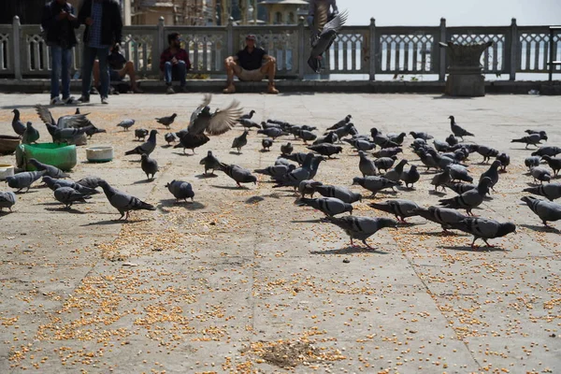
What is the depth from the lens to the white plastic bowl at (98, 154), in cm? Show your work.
Edge pixels: (86, 154), (113, 153)
Actual size across the line of sight ~ 33.5 cm
Apparent size = sqrt((113 - 86)**2 + (154 - 153)**2) = 27 px
Focal length ~ 870 px
Distance = focal length * actual size / apparent size = 870 * 33.5 / 27 = 1079.4 cm
